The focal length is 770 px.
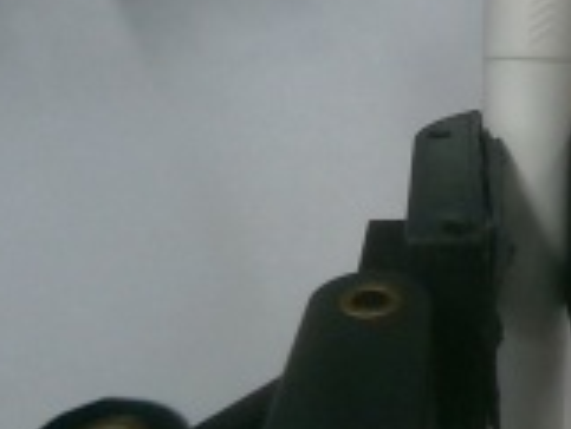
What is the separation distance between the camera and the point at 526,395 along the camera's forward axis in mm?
88

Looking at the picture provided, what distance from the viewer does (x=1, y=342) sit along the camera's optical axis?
254mm

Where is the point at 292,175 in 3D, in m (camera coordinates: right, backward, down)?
(0.003, -0.257, -0.013)

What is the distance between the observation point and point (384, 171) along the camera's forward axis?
0.818 ft

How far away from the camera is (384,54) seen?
0.270 metres

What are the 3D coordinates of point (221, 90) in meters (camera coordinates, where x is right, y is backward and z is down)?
(-0.021, -0.279, -0.044)

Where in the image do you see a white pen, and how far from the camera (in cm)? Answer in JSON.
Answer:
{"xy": [530, 51], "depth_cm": 8.1}

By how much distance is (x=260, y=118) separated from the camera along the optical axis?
10.62 inches

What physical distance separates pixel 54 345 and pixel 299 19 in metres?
0.136

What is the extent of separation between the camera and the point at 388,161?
9.88 inches

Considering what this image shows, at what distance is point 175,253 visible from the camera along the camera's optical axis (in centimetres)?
25.4

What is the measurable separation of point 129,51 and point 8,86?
4.4 cm

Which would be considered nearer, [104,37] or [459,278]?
[459,278]

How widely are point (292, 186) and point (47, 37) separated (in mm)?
119

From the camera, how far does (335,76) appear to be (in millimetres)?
270

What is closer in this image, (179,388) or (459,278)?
(459,278)

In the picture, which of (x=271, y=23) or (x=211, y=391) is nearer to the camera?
(x=211, y=391)

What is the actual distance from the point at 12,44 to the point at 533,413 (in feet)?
0.891
